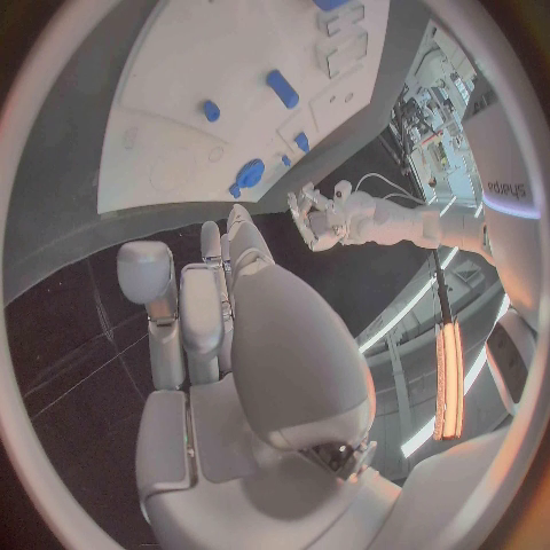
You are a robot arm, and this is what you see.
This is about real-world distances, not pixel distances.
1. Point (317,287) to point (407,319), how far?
271.4 cm.
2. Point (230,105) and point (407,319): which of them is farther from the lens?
Point (407,319).
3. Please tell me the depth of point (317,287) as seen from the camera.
112.3 cm.
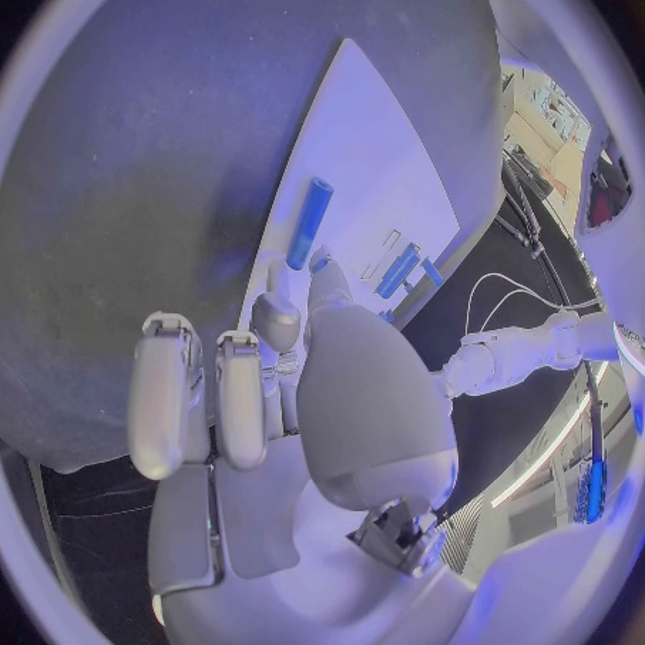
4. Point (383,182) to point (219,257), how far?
13.0 cm.
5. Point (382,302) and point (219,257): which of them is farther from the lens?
Point (382,302).
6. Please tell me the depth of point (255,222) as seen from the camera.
10.8 cm.
